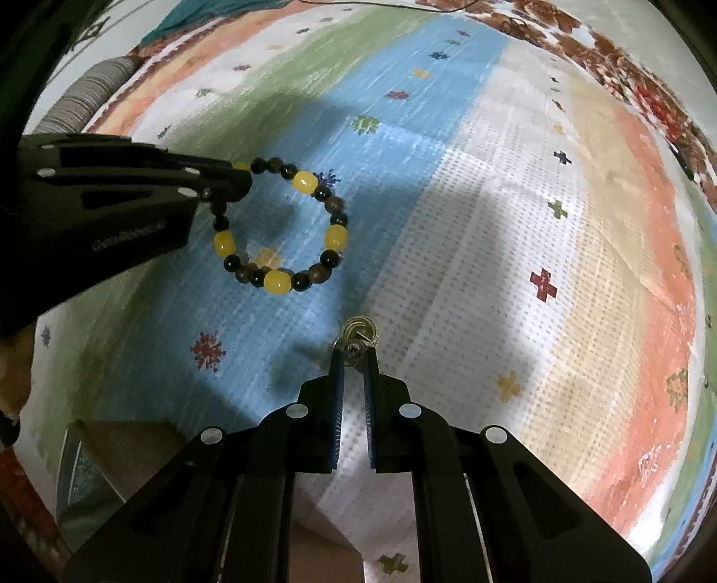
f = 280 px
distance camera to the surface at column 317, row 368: 12.4 cm
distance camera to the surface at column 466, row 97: 17.8 cm
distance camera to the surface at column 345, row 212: 14.6 cm
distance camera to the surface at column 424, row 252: 13.6 cm
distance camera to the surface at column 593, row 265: 12.7 cm
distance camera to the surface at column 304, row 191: 14.8 cm
